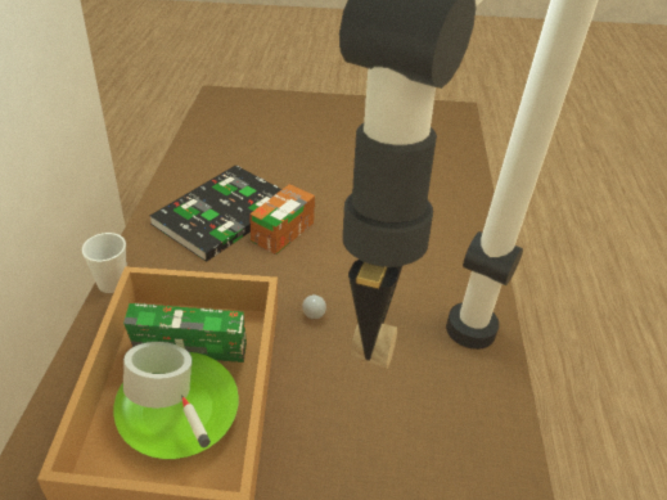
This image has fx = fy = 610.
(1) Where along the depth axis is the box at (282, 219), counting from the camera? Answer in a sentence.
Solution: That's 112.5 cm.
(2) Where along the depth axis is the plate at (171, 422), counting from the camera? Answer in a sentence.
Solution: That's 86.2 cm.
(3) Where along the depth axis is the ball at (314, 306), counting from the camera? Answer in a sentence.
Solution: That's 101.4 cm.
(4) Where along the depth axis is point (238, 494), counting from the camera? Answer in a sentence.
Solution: That's 72.4 cm.
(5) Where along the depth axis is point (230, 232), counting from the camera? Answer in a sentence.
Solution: That's 116.1 cm.
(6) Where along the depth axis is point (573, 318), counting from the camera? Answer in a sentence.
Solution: That's 203.5 cm.
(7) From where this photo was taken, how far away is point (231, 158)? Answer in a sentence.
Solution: Its depth is about 139.3 cm.
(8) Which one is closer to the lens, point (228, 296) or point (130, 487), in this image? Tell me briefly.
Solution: Point (130, 487), it seems.
